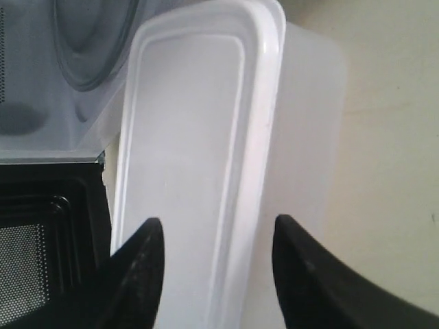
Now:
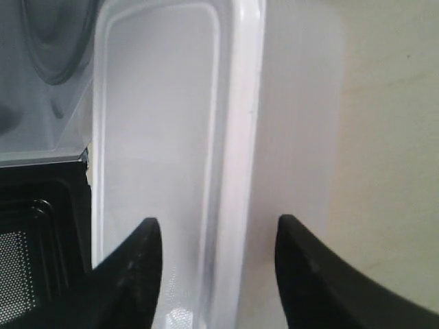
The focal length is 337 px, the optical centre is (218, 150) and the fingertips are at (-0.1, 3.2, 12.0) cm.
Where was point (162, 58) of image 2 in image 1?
[193, 76]
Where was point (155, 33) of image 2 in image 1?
[187, 55]
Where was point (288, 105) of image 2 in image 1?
[296, 122]
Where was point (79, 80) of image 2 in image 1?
[107, 88]
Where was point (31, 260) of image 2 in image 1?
[47, 251]
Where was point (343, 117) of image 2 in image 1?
[343, 135]
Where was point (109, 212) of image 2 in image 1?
[131, 207]
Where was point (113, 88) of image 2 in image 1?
[144, 98]
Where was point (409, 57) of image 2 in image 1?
[398, 89]
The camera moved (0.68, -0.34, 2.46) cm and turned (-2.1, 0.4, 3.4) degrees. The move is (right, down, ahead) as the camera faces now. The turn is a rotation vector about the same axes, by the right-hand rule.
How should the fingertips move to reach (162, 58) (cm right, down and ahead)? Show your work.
In image 1: (193, 76)
Lens distortion: small
Without the rotation = (193, 76) rotated by (2.1, -0.4, -3.4) degrees = (186, 65)
Parallax in x = 186 - 162 = 24 px
Pixels from centre = 186 - 218 = -32 px
Depth = (focal length · move right - pixels from centre · move ahead) / parallax = (337 · 0.68 - (-32) · 2.46) / 24 = (229.16 - (-78.72)) / 24 = 307.88 / 24 = 12.8 cm
Right of the camera = (x - centre x) · depth / focal length = (162 - 218) · 12.8 / 337 = -2.1 cm
Down from the camera = (y - centre y) · depth / focal length = (58 - 150) · 12.8 / 337 = -3.5 cm
Offset = (right, down, depth) - fingertips = (-2.1, -3.5, 12.8) - (-0.1, 3.2, 12.0) = (-2.0, -6.7, 0.8) cm
Would closing now pinch that exact spot? no
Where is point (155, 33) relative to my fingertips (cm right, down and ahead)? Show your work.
In image 1: (187, 55)
Lens distortion: small
Without the rotation = (187, 55) rotated by (2.1, -0.4, -3.4) degrees = (178, 44)
Parallax in x = 178 - 155 = 23 px
Pixels from centre = 178 - 218 = -40 px
Depth = (focal length · move right - pixels from centre · move ahead) / parallax = (337 · 0.68 - (-40) · 2.46) / 23 = (229.16 - (-98.4)) / 23 = 327.56 / 23 = 14.2 cm
Right of the camera = (x - centre x) · depth / focal length = (155 - 218) · 14.2 / 337 = -2.7 cm
Down from the camera = (y - centre y) · depth / focal length = (33 - 150) · 14.2 / 337 = -4.9 cm
Offset = (right, down, depth) - fingertips = (-2.7, -4.9, 14.2) - (-0.1, 3.2, 12.0) = (-2.6, -8.1, 2.2) cm
Would closing now pinch that exact spot? no
